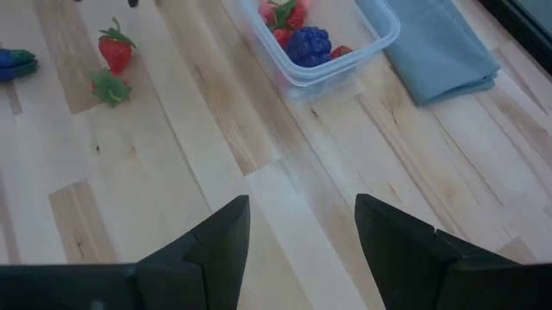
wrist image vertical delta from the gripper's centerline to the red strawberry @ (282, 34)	7 cm up
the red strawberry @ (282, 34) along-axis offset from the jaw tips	24 cm
